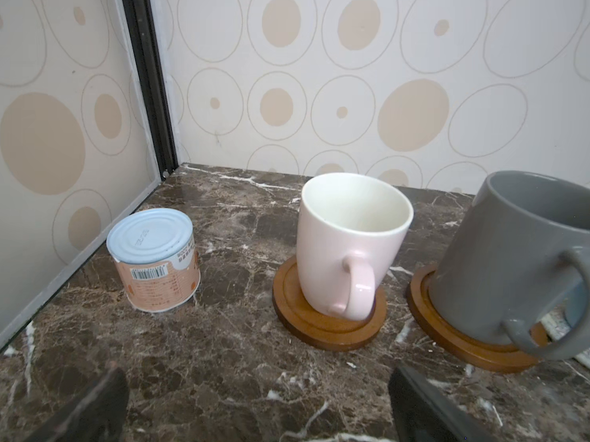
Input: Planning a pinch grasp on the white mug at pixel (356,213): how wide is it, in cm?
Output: 7.2 cm
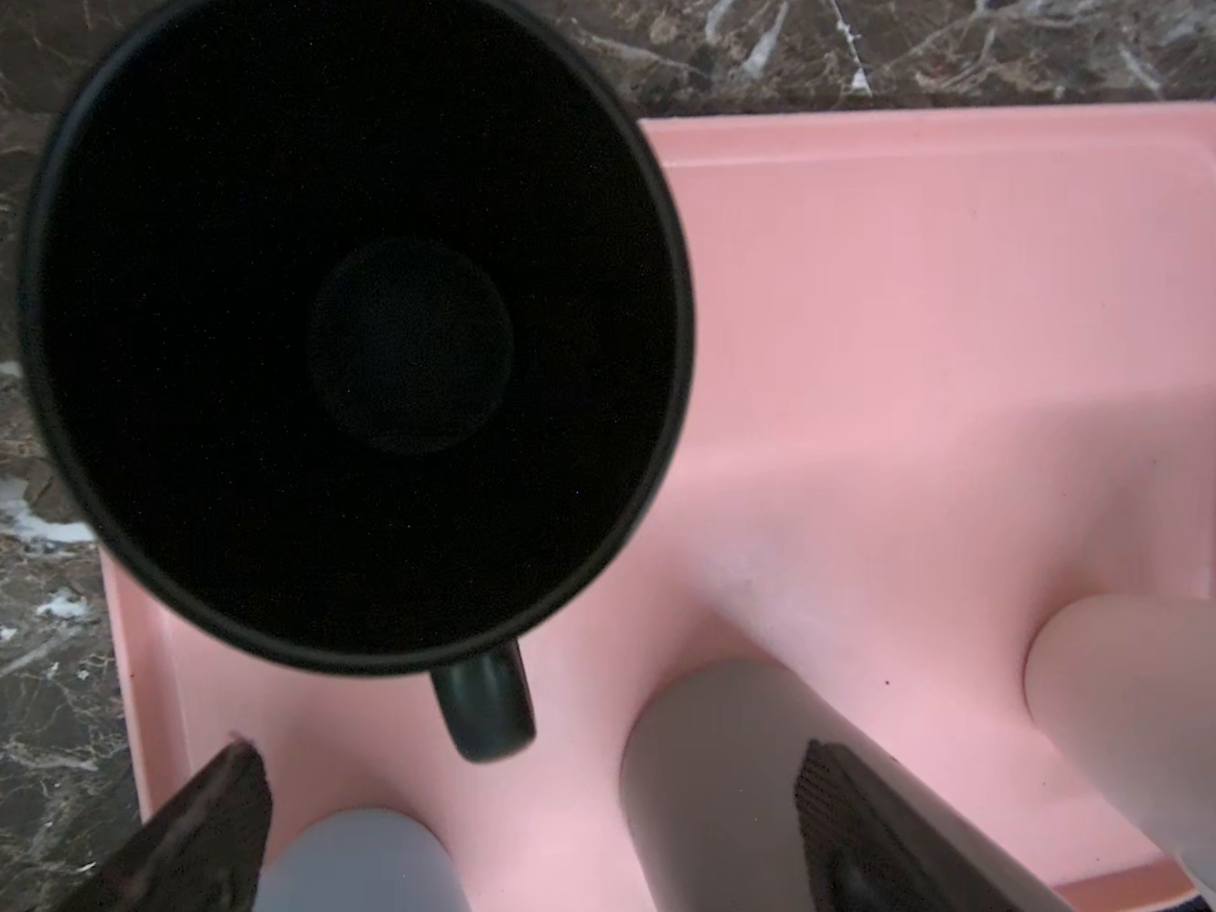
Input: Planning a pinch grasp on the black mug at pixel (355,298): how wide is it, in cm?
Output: 8.8 cm
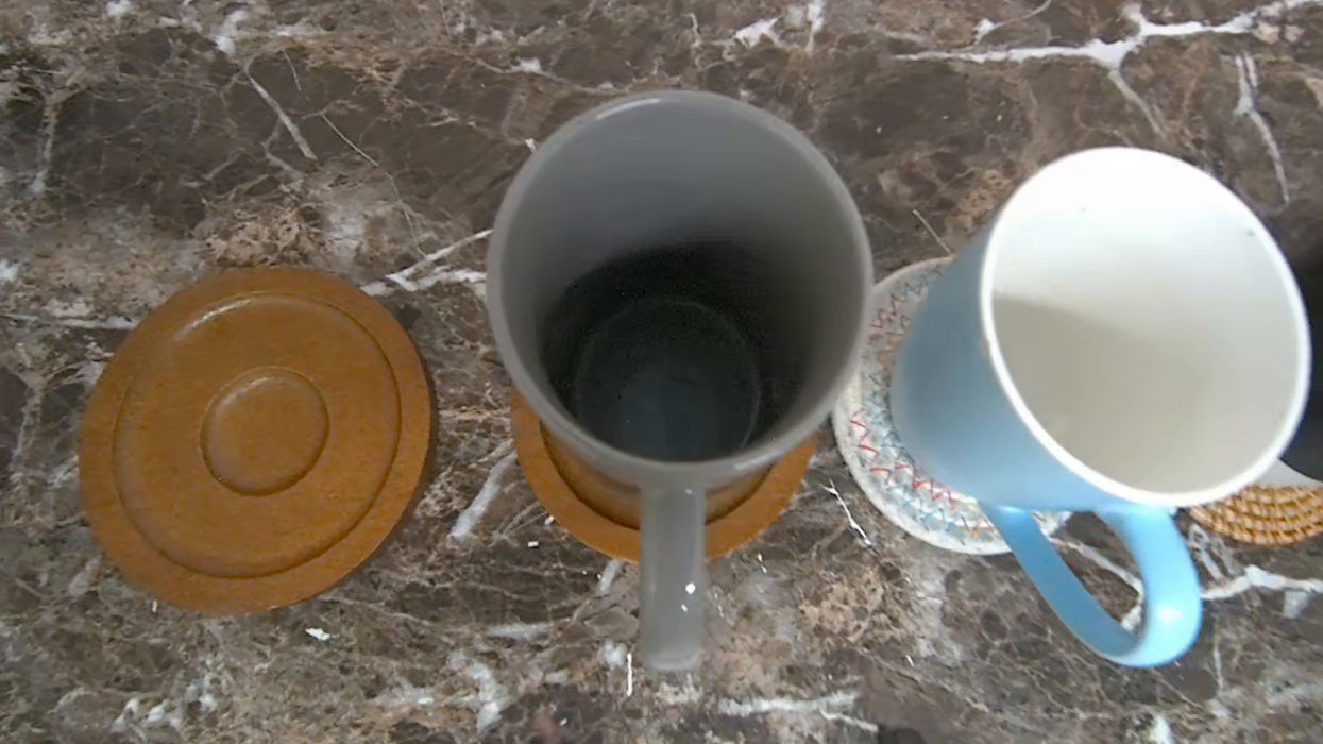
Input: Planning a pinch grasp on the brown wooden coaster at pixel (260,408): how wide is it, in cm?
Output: 11.0 cm
